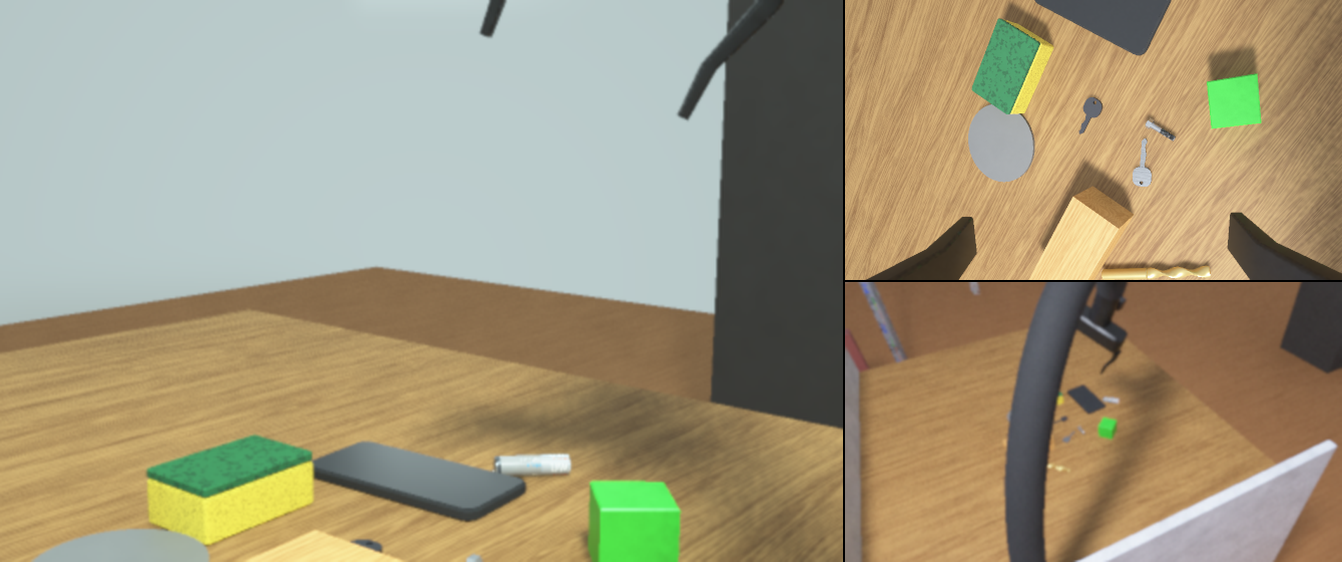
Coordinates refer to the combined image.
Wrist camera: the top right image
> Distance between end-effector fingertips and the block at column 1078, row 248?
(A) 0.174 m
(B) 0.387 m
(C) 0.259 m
C
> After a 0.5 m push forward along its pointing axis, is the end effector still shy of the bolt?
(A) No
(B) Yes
A
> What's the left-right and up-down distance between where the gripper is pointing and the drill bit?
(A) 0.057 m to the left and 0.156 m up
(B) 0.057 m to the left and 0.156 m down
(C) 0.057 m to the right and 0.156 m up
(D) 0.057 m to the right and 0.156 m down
D
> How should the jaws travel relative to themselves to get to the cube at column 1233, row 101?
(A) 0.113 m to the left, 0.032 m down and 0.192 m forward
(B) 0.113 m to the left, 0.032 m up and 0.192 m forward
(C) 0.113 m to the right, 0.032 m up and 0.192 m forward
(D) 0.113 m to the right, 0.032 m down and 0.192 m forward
C
